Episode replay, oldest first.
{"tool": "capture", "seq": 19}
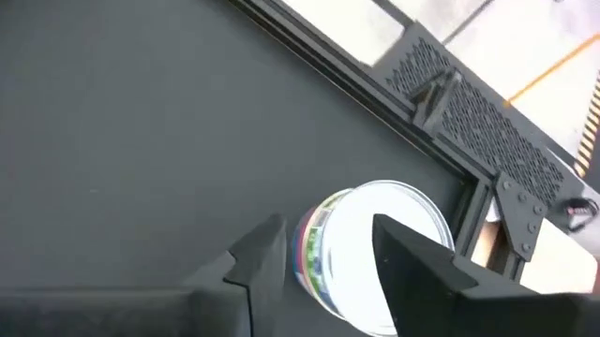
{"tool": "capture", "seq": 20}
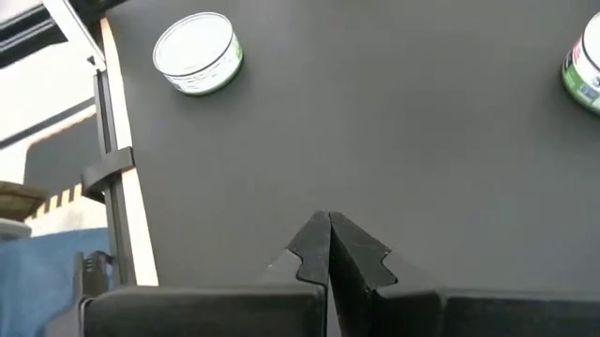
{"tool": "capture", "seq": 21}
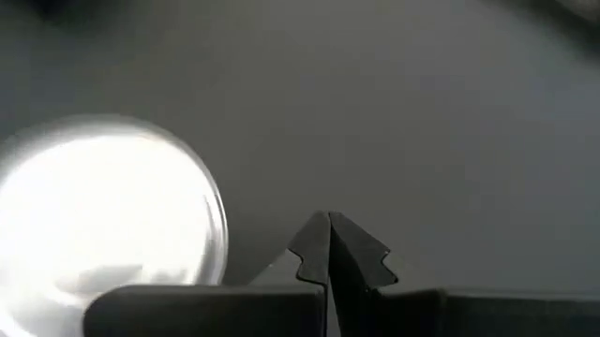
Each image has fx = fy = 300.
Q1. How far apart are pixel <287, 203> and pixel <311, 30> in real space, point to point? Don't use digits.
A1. one hundred nine millimetres

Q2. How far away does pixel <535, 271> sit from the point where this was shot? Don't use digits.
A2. one hundred seventy-nine millimetres

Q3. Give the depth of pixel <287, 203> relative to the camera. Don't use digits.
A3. one hundred fifty-six millimetres

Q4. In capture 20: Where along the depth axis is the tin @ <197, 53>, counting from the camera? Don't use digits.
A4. two hundred ninety-three millimetres

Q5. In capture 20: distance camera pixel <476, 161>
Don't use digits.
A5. two hundred twenty-two millimetres

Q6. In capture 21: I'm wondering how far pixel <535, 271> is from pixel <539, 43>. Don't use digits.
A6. one hundred seventy-three millimetres

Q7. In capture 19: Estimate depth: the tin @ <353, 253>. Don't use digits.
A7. one hundred sixty-three millimetres

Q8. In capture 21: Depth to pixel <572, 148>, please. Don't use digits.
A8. two hundred twelve millimetres

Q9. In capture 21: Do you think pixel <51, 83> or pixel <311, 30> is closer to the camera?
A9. pixel <51, 83>

